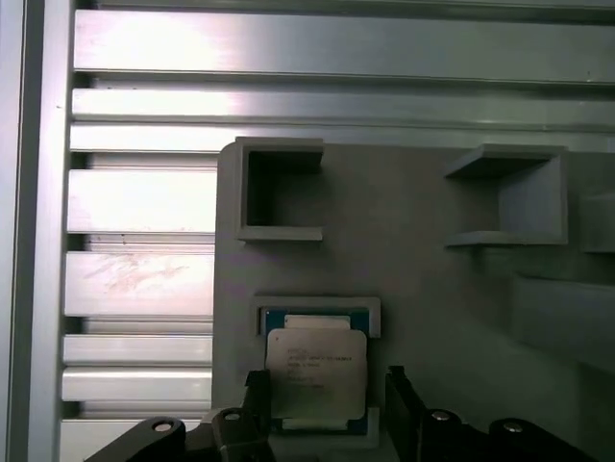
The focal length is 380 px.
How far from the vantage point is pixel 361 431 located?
6.52 inches

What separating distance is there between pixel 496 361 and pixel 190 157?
0.583 ft

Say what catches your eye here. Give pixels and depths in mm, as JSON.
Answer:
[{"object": "grey tray", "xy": [432, 288], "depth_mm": 181}, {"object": "cpu", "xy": [315, 371], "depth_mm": 163}]

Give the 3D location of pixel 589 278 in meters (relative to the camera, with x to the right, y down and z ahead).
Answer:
(0.138, 0.021, 0.184)

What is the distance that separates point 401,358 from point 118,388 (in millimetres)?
136

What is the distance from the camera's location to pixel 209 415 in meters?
0.119

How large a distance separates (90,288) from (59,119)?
0.276 feet

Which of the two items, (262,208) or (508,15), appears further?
(508,15)

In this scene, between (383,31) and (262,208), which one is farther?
(383,31)

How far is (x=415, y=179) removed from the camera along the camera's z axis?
0.183m

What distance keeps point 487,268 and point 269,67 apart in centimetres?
14.5

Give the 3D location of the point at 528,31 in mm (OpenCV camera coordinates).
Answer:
(115, -105, 195)

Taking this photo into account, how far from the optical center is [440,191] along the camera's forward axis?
0.183 metres

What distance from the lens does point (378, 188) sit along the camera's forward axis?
0.597 ft

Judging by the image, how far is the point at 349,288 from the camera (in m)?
0.179

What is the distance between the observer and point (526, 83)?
19.4 cm

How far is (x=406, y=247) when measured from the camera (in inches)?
7.13
